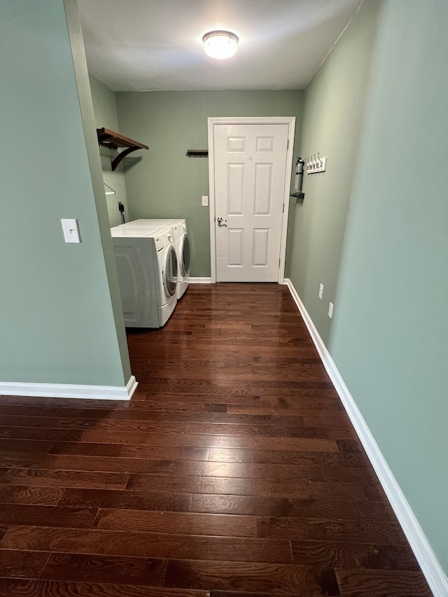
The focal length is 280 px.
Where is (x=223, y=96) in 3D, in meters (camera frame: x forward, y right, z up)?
(3.19, 0.00, 2.28)

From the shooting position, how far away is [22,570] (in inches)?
40.1

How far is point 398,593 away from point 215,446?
0.86m

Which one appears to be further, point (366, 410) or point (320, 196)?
point (320, 196)

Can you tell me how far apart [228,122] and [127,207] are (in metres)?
1.60

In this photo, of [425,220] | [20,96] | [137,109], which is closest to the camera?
[425,220]

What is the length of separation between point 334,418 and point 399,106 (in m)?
1.61

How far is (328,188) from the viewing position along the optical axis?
2.22 m

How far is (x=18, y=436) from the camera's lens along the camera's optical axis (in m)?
1.56

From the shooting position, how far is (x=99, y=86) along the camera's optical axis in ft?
9.34

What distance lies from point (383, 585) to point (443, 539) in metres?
0.27

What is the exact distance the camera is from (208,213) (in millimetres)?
3637

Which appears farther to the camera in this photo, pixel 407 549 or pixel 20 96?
pixel 20 96

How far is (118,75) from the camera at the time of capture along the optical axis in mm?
2750

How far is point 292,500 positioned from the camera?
4.05 feet

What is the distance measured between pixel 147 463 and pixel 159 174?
3.18 m

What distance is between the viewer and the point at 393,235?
1.27 m

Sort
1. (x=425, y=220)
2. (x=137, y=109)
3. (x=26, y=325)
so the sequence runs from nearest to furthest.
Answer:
(x=425, y=220), (x=26, y=325), (x=137, y=109)

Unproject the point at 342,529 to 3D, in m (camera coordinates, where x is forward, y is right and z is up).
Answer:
(1.13, 0.48, -0.92)

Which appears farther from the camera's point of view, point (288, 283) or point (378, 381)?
point (288, 283)

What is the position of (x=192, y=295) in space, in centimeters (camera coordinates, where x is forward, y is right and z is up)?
(357, -39, 4)

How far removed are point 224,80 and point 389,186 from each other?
8.04 feet

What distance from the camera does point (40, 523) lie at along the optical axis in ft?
3.79
